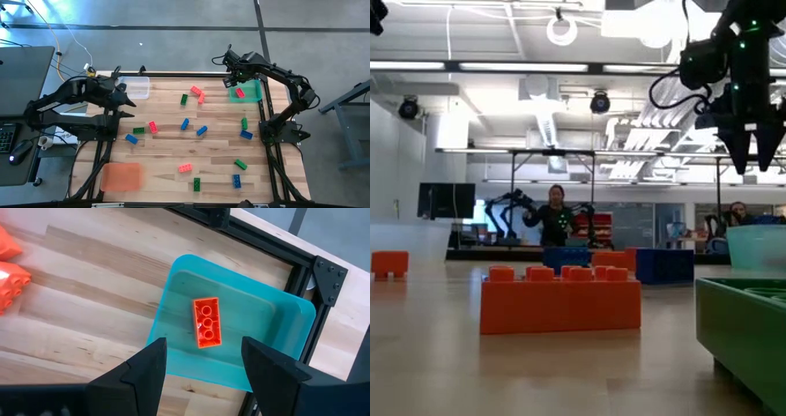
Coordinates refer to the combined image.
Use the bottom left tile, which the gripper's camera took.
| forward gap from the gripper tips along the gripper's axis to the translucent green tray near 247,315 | 169 millimetres |
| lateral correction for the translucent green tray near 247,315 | right |
